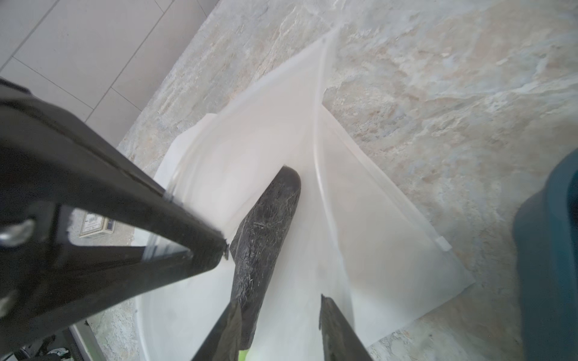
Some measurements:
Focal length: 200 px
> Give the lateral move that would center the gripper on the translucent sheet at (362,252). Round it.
3 inches right
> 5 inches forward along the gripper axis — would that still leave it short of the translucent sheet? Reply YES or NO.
NO
